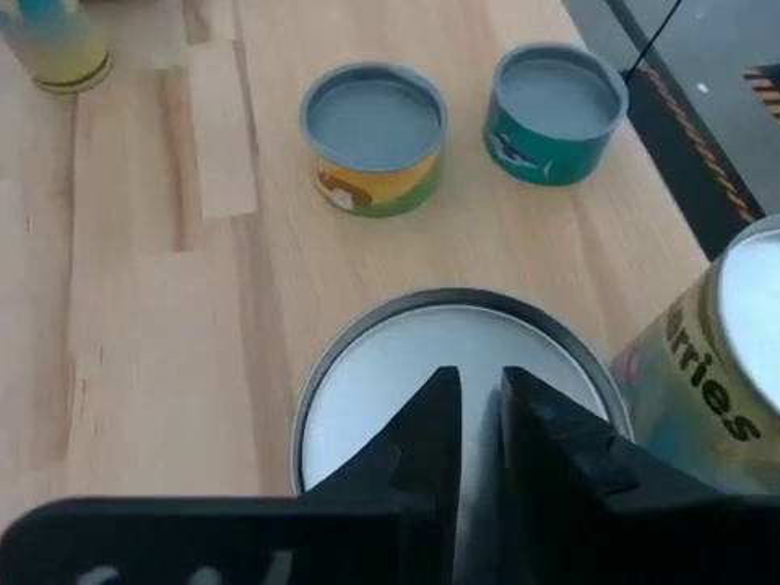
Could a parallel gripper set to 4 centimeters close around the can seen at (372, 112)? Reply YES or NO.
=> NO
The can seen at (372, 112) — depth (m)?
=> 0.236
